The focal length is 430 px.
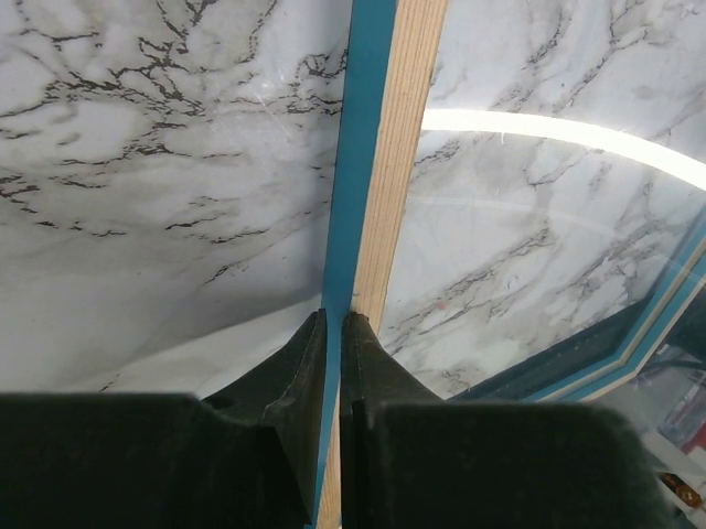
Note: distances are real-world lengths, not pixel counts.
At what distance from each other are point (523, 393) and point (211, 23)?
33.8cm

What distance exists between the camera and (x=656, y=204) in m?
0.275

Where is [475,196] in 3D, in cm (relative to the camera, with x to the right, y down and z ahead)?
(4.9, -3.0, 17.8)

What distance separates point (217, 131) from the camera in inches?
4.33

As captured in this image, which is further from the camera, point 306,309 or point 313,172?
point 306,309

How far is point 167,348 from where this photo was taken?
5.52 inches

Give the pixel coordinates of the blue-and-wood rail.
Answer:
(403, 132)

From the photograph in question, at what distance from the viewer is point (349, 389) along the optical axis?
0.084 meters

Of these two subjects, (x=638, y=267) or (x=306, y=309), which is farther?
(x=638, y=267)

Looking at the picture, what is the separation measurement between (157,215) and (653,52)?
0.210 metres

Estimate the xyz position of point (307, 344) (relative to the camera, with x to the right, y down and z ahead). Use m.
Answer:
(-0.012, 0.019, 0.109)

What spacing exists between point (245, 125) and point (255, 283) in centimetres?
5.3

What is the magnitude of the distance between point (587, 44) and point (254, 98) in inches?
5.16

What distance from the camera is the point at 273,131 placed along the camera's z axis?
118 mm

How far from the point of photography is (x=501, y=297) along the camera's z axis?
23.7cm

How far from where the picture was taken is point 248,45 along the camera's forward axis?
10.3 cm

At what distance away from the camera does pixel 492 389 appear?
30.6 centimetres

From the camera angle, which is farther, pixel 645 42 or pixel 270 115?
pixel 645 42
